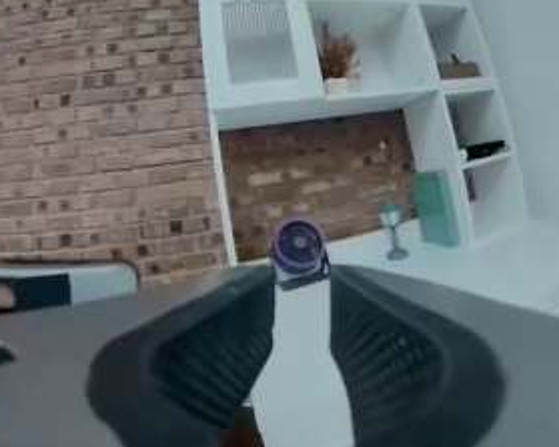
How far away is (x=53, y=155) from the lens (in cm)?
88.9

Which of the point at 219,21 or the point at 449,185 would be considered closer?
the point at 219,21

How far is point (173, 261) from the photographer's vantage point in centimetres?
100.6

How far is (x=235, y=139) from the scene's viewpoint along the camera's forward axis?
3.260ft

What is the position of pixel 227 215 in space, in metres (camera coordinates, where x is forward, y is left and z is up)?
(0.727, 0.122, 0.016)

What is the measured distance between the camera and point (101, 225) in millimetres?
950

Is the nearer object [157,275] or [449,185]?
[449,185]

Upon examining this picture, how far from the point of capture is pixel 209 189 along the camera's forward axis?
3.279 feet

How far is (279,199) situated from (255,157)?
0.543 feet

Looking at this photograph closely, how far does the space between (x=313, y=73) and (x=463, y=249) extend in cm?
71.3

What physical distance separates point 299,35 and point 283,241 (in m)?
0.586

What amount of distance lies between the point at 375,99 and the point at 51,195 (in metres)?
1.095

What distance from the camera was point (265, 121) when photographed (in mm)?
910

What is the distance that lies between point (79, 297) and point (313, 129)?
982mm

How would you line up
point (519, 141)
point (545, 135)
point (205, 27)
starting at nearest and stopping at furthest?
point (205, 27)
point (545, 135)
point (519, 141)

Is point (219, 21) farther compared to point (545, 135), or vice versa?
point (545, 135)

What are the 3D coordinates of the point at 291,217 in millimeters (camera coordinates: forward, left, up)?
(1065, -41, 19)

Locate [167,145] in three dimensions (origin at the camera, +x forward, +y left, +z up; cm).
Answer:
(95.5, 37.5, 24.1)

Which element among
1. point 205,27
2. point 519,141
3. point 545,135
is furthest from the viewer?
point 519,141

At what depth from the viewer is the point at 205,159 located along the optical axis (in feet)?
3.231

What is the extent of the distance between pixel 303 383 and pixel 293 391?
0.023 m

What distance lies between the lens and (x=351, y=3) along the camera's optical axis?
731 millimetres

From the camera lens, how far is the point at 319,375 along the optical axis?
541mm
